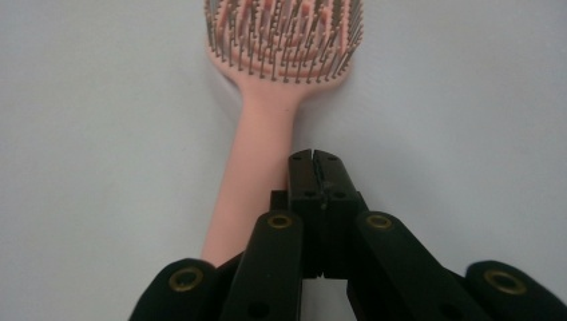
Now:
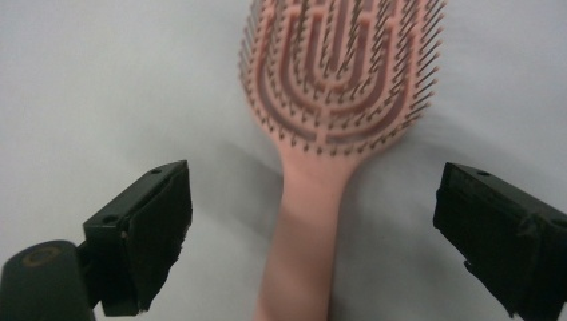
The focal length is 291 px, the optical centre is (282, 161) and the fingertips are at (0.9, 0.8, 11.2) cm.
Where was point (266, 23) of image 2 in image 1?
[227, 1]
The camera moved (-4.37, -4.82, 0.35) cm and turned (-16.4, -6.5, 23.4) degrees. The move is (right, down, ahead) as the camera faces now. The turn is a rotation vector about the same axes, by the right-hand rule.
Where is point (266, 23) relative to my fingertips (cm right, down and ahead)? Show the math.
In image 1: (227, 1)
Lens distortion: small
Corrected for the turn = (227, 1) rotated by (16.4, 6.5, -23.4) degrees = (164, -83)
Shift in y = -83 - 23 = -106 px
Pixels from centre = -83 - 161 = -244 px
Depth = (focal length * move down - pixels from centre * move ahead) / shift = (291 * (-4.82) - (-244) * 0.35) / (-106) = (-1402.62 - (-85.4)) / (-106) = -1317.22 / (-106) = 12.4 cm
Right of the camera = (x - centre x) * depth / focal length = (266 - 282) * 12.4 / 291 = -0.7 cm
Down from the camera = (y - centre y) * depth / focal length = (23 - 161) * 12.4 / 291 = -5.9 cm
From the fingertips = (right, down, depth) - fingertips = (-0.7, -5.9, 12.4) - (0.9, 0.8, 11.2) = (-1.6, -6.7, 1.2) cm
Between the fingers? no
